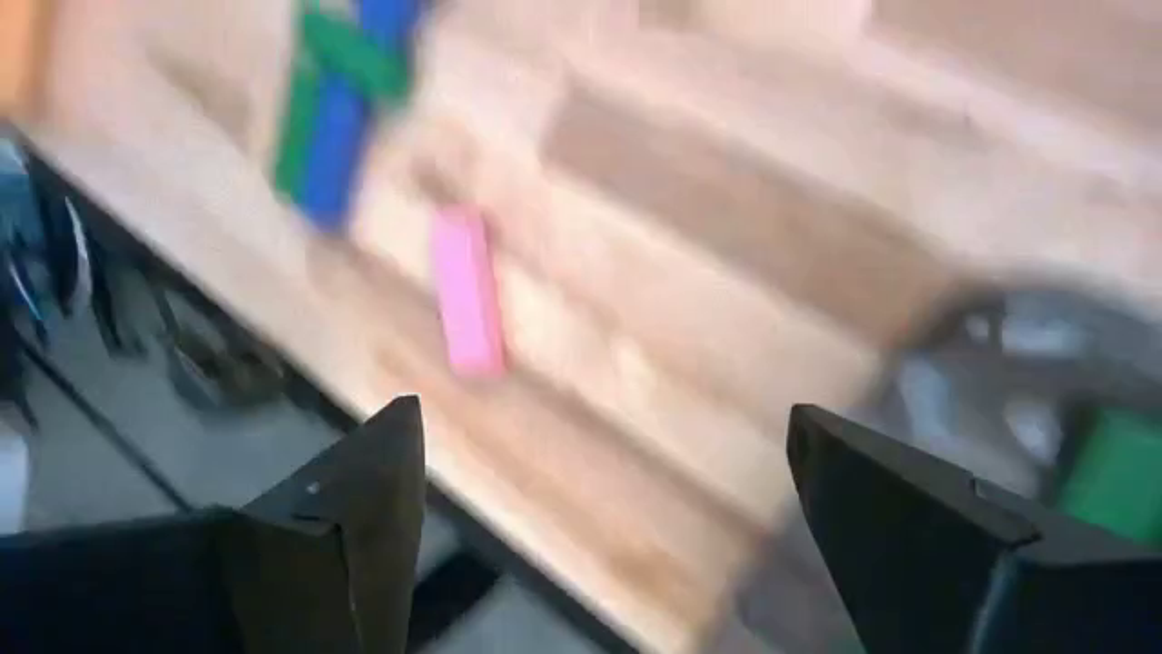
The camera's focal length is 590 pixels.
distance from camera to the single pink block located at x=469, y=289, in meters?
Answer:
0.285 meters
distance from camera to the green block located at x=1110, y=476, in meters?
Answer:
0.196 meters
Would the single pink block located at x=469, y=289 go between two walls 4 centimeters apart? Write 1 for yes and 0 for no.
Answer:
1
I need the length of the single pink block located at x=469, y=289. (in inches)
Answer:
3.3 inches
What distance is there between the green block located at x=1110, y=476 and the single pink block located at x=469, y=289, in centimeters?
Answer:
25.9 centimeters
